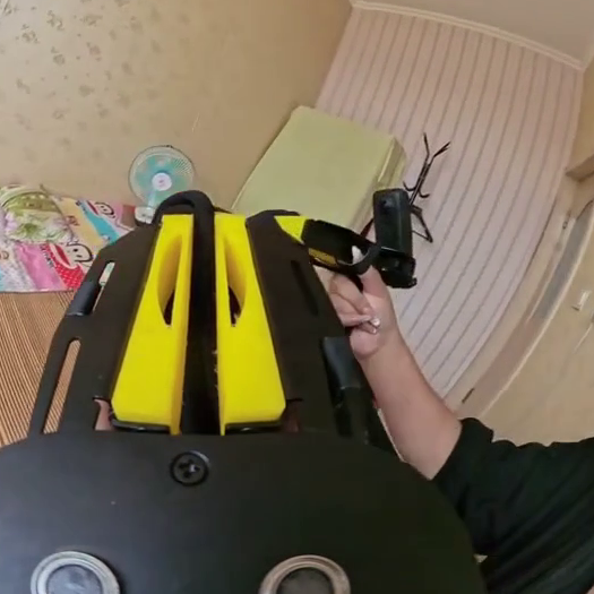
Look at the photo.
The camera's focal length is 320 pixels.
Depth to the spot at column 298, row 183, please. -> About 8.5 ft.
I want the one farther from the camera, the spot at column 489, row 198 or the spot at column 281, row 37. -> It would be the spot at column 489, row 198.
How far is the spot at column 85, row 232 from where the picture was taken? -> Roughly 4.2 ft.
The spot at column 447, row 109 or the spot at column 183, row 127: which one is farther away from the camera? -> The spot at column 447, row 109, by depth.
